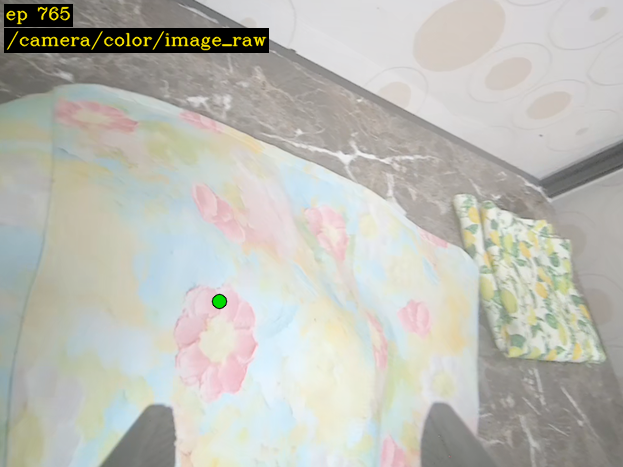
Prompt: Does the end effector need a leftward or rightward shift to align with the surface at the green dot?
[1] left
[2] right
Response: 1

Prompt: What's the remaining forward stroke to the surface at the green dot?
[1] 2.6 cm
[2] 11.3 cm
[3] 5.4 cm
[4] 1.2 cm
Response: 2

